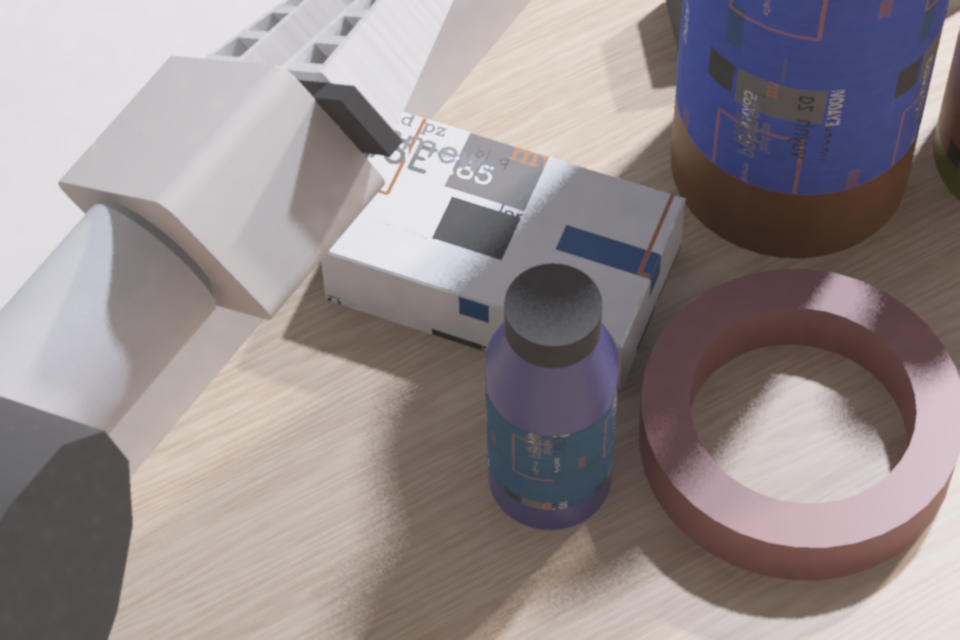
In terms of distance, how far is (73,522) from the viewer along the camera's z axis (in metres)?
0.406

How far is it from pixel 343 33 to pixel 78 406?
0.390 feet

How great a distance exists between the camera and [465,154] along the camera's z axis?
873mm

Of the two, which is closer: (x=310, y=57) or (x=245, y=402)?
(x=310, y=57)

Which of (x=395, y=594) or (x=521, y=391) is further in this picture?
(x=395, y=594)

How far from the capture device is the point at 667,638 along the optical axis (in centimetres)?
80.8

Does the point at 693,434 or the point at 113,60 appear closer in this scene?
the point at 693,434

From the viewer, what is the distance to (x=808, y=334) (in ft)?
2.823

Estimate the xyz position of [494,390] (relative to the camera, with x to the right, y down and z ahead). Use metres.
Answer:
(0.005, 0.022, 0.772)

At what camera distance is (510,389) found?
0.766 metres

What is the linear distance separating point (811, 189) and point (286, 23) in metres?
0.257

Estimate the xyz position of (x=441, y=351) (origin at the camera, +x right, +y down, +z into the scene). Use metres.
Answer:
(-0.014, 0.011, 0.868)

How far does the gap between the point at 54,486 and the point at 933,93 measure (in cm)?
59.5

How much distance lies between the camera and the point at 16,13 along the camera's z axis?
3.113 feet

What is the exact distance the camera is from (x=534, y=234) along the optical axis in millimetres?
854

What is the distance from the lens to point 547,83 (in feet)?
3.054

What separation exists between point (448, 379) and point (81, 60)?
0.199 metres
